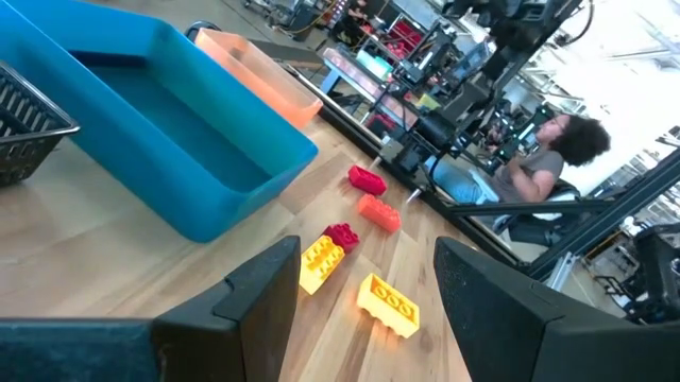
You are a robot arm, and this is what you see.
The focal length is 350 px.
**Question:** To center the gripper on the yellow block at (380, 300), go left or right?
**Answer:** right

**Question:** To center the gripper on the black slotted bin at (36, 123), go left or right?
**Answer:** left

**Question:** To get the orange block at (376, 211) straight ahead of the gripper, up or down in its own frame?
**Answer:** down

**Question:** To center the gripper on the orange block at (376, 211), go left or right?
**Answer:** right

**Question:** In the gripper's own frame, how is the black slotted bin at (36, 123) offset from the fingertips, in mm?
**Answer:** 208 millimeters left, 23 millimeters up, 125 millimeters forward

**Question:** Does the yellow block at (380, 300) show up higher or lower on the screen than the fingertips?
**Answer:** lower

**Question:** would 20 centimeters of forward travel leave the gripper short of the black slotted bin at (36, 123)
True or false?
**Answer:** false

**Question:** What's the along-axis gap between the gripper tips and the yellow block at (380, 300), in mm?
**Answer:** 183 millimeters

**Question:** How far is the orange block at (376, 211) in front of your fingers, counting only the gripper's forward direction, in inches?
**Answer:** 14.4 inches

